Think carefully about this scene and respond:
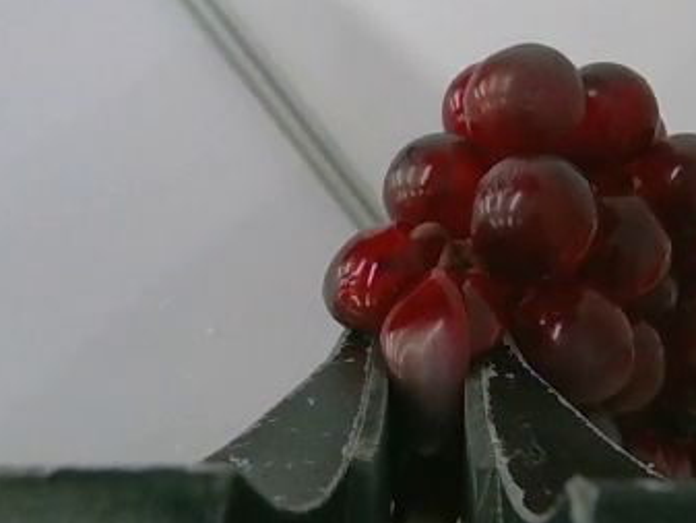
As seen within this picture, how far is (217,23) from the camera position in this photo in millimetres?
876

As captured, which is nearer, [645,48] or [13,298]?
[645,48]

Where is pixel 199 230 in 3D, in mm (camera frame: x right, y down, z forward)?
(-154, -34, 879)

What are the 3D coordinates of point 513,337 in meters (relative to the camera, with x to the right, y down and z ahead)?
(0.026, 0.012, 0.125)

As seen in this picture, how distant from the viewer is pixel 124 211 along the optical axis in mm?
847

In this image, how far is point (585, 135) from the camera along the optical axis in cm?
14.2

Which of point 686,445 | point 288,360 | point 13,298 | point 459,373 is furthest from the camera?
point 288,360

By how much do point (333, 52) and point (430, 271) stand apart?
0.717 meters

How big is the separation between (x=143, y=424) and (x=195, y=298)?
13.3cm

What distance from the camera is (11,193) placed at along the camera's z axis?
0.803 metres

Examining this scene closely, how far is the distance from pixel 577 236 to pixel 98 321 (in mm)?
761

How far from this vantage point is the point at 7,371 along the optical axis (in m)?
0.794

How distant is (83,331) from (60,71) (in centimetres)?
25.6

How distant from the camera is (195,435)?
2.841 ft

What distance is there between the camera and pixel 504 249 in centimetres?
12.4

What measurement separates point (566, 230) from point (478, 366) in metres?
0.030

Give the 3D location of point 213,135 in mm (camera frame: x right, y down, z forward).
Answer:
(-142, -137, 891)

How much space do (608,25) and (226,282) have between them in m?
0.499

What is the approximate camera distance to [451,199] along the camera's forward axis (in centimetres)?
13.4

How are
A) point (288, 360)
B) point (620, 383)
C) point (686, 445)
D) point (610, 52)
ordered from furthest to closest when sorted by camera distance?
point (288, 360), point (610, 52), point (686, 445), point (620, 383)

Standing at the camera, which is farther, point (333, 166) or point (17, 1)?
point (333, 166)

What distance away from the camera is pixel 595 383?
4.85 inches

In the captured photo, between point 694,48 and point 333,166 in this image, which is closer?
point 694,48
